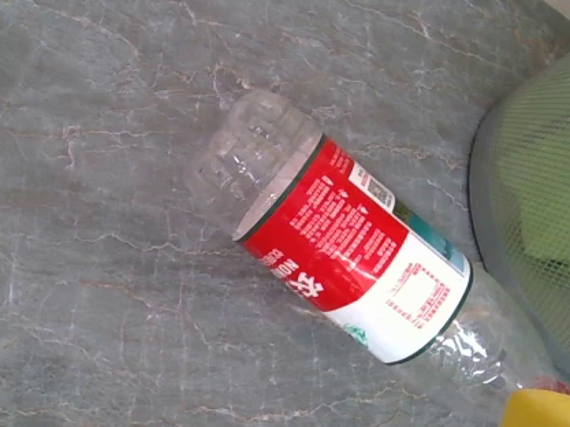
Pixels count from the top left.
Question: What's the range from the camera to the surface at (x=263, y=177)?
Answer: About 22.2 centimetres

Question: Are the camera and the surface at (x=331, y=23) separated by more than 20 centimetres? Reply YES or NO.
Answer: YES

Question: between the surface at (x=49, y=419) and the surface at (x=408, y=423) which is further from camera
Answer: The surface at (x=408, y=423)

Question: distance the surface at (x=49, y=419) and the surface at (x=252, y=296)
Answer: About 10.5 centimetres

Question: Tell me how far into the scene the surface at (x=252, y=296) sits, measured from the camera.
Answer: About 26.2 centimetres

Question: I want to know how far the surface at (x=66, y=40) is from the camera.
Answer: About 25.7 centimetres

